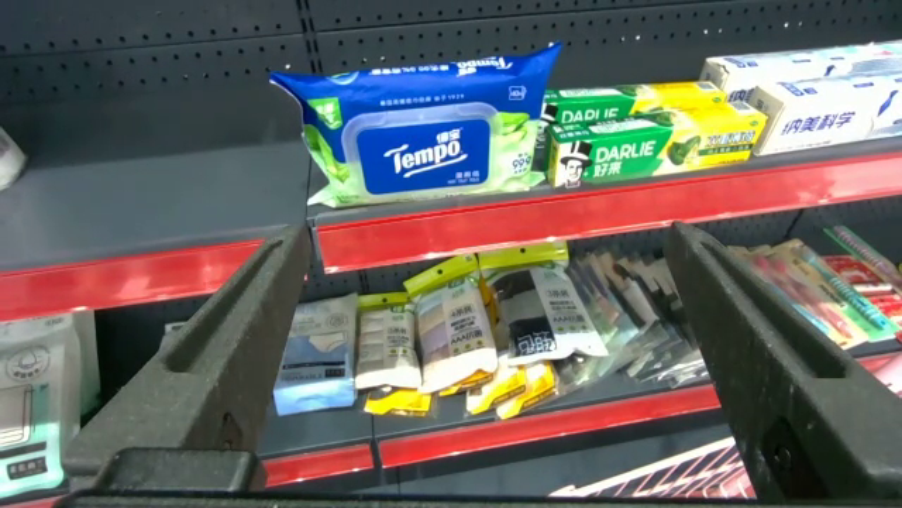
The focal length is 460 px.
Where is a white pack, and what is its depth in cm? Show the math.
Location: (386, 353)
Edges: (358, 341), (413, 339)
Apparent size = √((413 − 358)² + (341 − 339)²) = 55 px
Real size ≈ 8.5 cm
Distance from the camera = focal length × real size ÷ apparent size = 460 × 8.5 ÷ 55 = 71.1 cm
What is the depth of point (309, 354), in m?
0.70
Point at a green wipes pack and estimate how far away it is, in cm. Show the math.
Location: (420, 131)
Edges: (306, 141), (537, 117)
Apparent size = √((537 − 306)² + (141 − 117)²) = 232 px
Real size ≈ 14.1 cm
Distance from the camera = focal length × real size ÷ apparent size = 460 × 14.1 ÷ 232 = 28.0 cm
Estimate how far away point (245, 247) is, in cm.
31.5
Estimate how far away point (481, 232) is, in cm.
31.0
